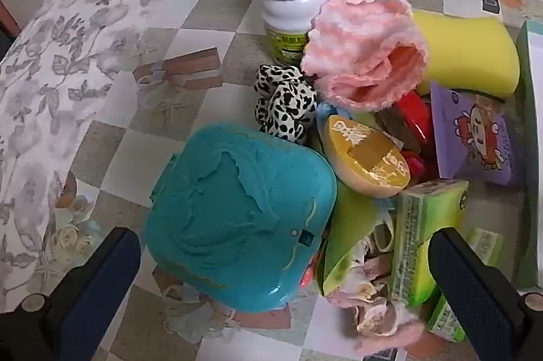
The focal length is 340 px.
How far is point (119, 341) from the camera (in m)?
0.222
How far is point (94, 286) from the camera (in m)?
0.075
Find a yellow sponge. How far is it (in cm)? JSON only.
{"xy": [467, 52], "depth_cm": 24.8}
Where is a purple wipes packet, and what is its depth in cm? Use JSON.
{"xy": [478, 141], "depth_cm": 20.5}
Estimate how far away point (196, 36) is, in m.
0.354
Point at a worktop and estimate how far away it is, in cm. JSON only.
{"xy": [185, 41], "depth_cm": 35.4}
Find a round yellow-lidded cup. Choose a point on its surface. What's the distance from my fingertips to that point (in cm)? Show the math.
Where the fingertips would meet: pixel (282, 221), depth ≈ 13.1 cm
Round yellow-lidded cup: pixel (367, 154), depth ≈ 18.3 cm
Ahead = object depth - fingertip depth = 18.3 - 13.1 = 5.2 cm
Right of the fingertips ≈ 4.7 cm
Down from the fingertips ≈ -2.3 cm
Total distance = √(ahead² + right² + down²) = √(5.2² + 4.7² + (-2.3)²) = 7.4 cm
